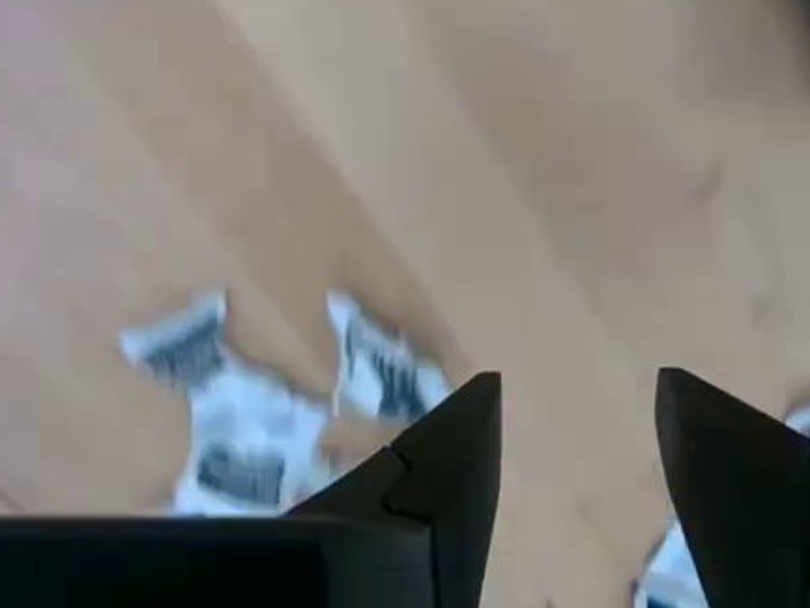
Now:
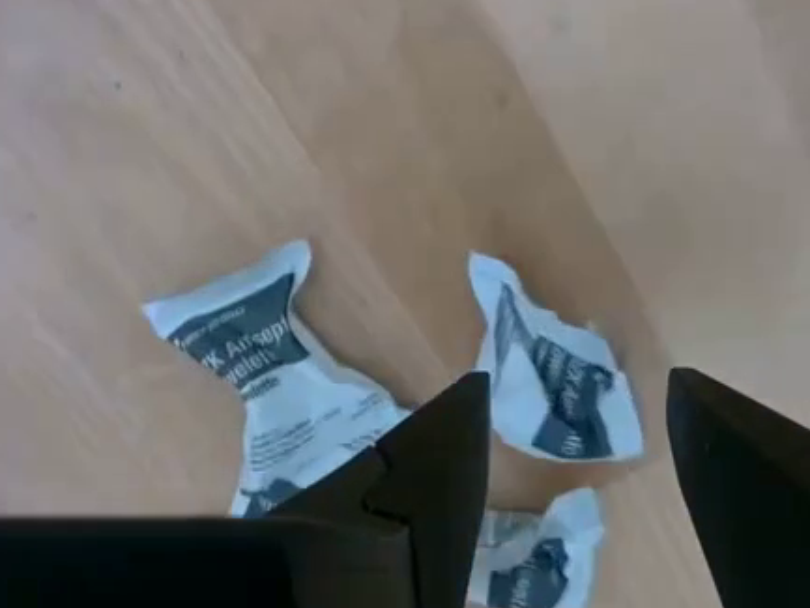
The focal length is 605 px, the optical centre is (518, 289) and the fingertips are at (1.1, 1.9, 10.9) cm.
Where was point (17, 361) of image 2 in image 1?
[30, 377]
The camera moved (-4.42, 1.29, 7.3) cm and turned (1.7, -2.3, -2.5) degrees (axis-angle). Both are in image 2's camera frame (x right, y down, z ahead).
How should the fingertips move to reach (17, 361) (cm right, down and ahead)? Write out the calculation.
In image 1: (30, 377)
Lens distortion: small
With the camera's turn undone = (30, 377) rotated by (-1.7, 2.3, 2.5) degrees = (63, 372)
Parallax in x = 63 − 17 = 46 px
Pixels from centre = 63 − 518 = -455 px
Depth = (focal length × move right − pixels from centre × move ahead) / parallax = (605 × (-4.42) − (-455) × 7.3) / 46 = (-2674.1 − (-3321.5)) / 46 = 647.4 / 46 = 14.1 cm
Right of the camera = (x − centre x) × depth / focal length = (17 − 518) × 14.1 / 605 = -11.7 cm
Down from the camera = (y − centre y) × depth / focal length = (361 − 289) × 14.1 / 605 = 1.7 cm
Offset = (right, down, depth) − fingertips = (-11.7, 1.7, 14.1) − (1.1, 1.9, 10.9) = (-12.8, -0.2, 3.2) cm
Between the fingers? no
